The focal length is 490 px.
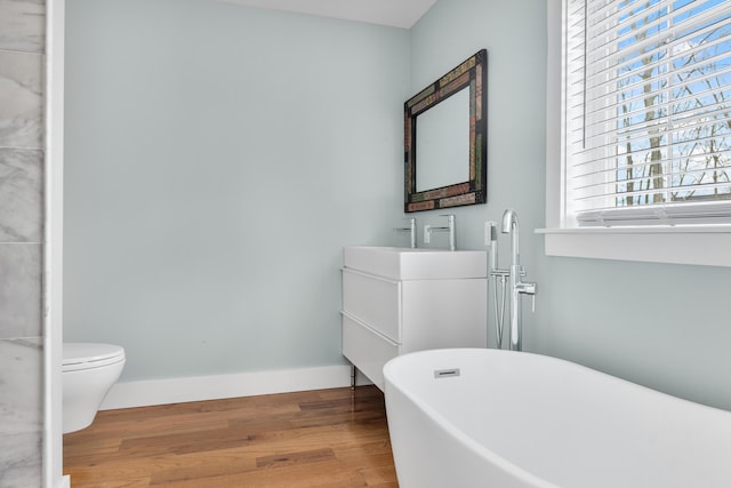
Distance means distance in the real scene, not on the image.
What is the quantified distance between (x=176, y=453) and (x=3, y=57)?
1.74m

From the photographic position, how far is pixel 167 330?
295 cm

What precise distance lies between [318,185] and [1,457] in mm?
2134

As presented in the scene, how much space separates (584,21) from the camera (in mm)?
1866

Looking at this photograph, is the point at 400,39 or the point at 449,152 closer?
the point at 449,152

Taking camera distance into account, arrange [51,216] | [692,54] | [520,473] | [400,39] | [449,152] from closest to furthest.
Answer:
1. [520,473]
2. [692,54]
3. [51,216]
4. [449,152]
5. [400,39]

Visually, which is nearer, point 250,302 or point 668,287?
point 668,287

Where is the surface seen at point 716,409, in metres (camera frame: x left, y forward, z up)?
(-0.87, 1.22, -0.41)

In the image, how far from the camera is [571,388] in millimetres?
1605

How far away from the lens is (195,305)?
9.87 feet

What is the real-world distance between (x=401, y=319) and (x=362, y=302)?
587 mm

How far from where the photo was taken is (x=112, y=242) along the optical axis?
285 centimetres

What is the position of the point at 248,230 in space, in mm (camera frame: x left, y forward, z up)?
(734, 3098, 86)

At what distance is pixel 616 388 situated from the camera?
147 centimetres

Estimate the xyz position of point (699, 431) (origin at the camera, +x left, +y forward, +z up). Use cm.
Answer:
(-84, 124, -47)

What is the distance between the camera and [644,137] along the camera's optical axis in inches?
61.8

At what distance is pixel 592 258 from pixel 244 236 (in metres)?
2.05

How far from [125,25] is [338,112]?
134 cm

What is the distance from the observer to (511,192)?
2.27 metres

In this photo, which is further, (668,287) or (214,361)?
(214,361)

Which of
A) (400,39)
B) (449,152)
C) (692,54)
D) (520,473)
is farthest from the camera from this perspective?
(400,39)

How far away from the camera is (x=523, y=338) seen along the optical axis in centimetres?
217

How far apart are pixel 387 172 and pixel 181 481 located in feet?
7.25
